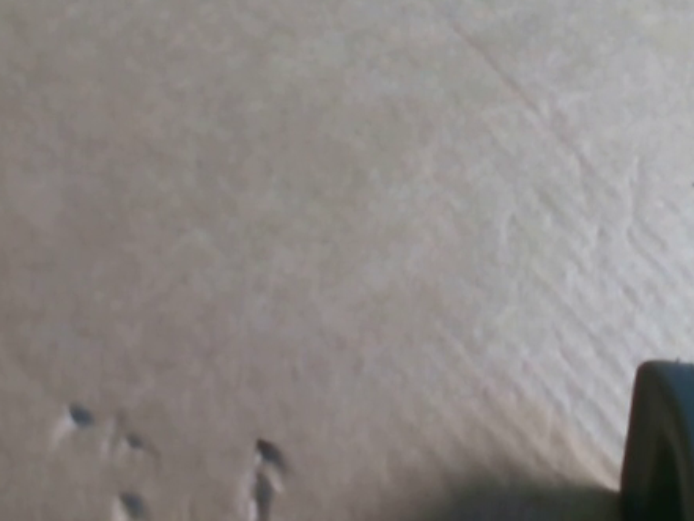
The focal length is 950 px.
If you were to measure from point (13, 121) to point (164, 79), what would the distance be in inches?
0.79

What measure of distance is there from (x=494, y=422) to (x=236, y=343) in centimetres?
3.2

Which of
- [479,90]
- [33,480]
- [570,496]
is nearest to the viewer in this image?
[33,480]

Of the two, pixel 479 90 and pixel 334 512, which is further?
pixel 479 90

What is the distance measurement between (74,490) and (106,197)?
0.034m

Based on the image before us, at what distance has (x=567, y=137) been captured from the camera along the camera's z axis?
144 mm

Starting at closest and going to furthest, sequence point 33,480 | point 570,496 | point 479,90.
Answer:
point 33,480 → point 570,496 → point 479,90

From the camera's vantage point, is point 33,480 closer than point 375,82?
Yes

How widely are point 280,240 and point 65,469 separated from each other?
0.122 feet

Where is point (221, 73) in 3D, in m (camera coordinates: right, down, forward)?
(-0.017, -0.025, 0.126)

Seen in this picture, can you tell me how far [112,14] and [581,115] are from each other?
0.071 meters

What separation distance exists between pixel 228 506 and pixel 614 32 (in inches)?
4.17

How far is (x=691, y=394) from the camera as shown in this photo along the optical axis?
0.348 ft

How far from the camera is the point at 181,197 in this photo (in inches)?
4.49

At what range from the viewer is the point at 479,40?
0.148 m

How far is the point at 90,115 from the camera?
11.5cm

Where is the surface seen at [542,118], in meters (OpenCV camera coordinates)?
(0.029, -0.021, 0.144)

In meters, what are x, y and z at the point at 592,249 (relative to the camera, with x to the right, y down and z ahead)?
(0.034, -0.002, 0.134)

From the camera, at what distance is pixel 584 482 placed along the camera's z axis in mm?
114

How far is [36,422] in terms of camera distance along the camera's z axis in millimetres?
96

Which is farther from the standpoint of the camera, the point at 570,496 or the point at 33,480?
the point at 570,496

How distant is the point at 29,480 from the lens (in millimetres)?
93

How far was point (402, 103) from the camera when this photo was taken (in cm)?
13.5
